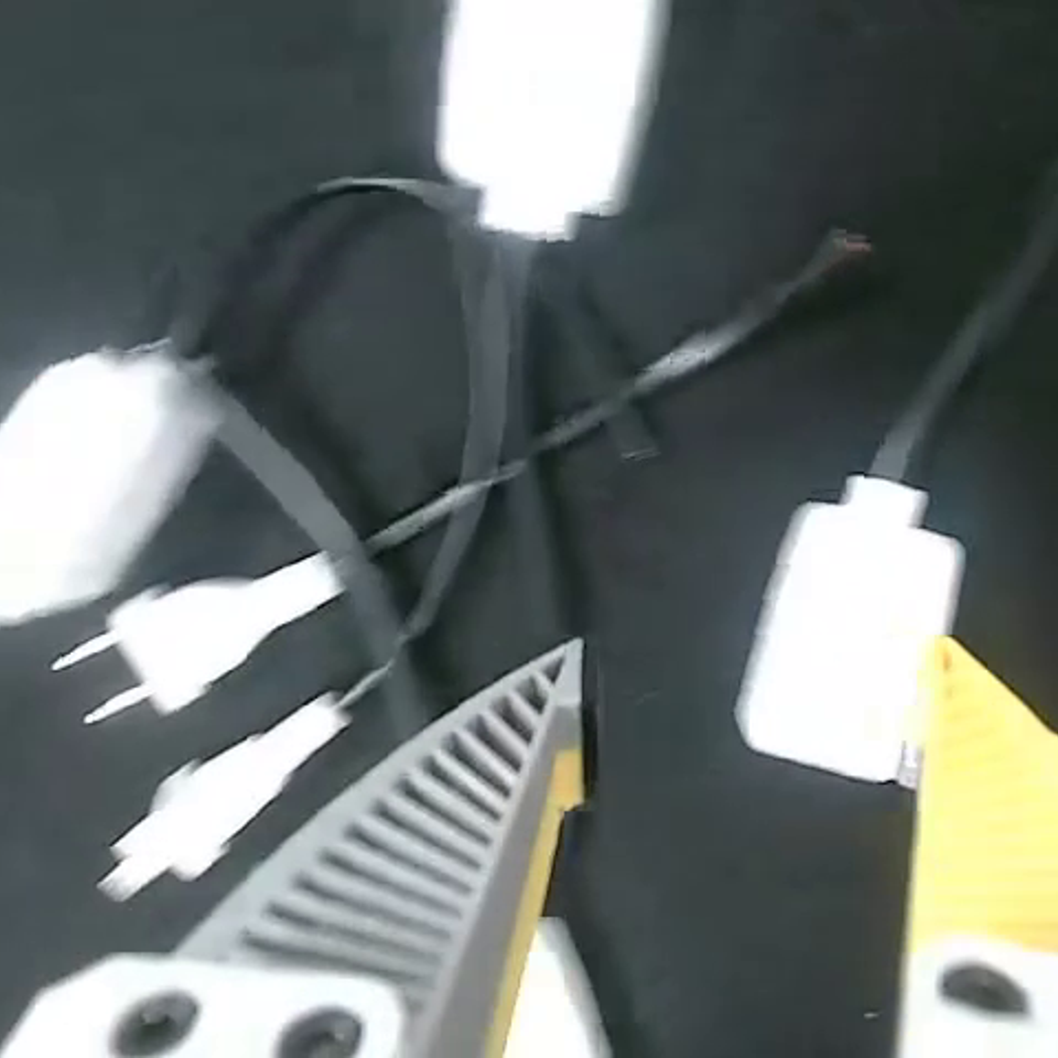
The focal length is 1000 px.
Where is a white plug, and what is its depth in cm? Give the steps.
Pixel: (181, 638)
Endpoints: (173, 591), (226, 670)
Span in pixels = √((226 - 173)² + (670 - 591)²) = 95 px
True span ≈ 1.9 cm
Depth = focal length · true span / span in pixels = 1000 · 1.9 / 95 = 20.0 cm
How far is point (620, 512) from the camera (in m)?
0.207
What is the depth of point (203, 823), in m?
0.200
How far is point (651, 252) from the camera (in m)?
0.202
